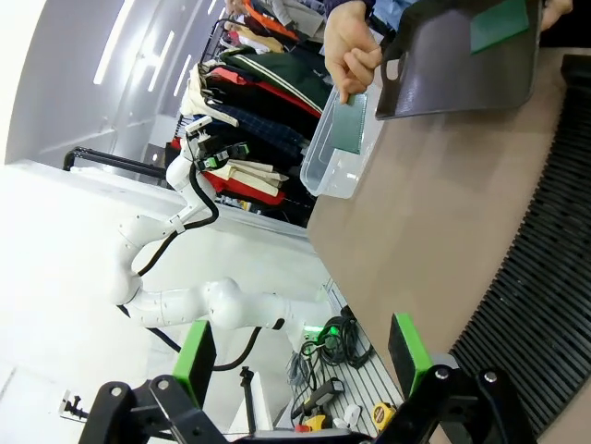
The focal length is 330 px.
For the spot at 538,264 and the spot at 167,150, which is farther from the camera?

the spot at 167,150

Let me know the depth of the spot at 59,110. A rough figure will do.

about 2.1 metres

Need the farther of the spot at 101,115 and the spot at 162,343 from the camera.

the spot at 101,115

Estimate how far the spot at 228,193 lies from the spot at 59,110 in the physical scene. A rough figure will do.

about 1.6 metres

